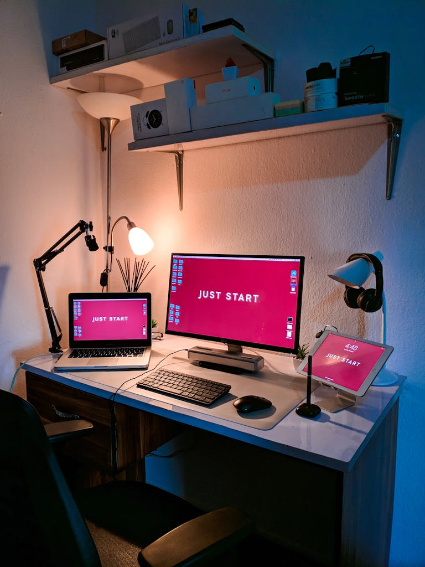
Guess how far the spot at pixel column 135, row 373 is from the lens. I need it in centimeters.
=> Depth: 238 cm.
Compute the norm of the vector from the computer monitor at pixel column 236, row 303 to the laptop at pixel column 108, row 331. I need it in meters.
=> ~0.57 m
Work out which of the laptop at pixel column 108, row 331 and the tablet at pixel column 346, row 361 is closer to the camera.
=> Closer: the tablet
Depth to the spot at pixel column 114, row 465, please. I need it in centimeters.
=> About 224 cm.
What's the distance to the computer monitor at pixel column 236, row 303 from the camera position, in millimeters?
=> The camera is 2442 mm from the computer monitor at pixel column 236, row 303.
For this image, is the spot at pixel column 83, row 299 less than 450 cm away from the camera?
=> Yep.
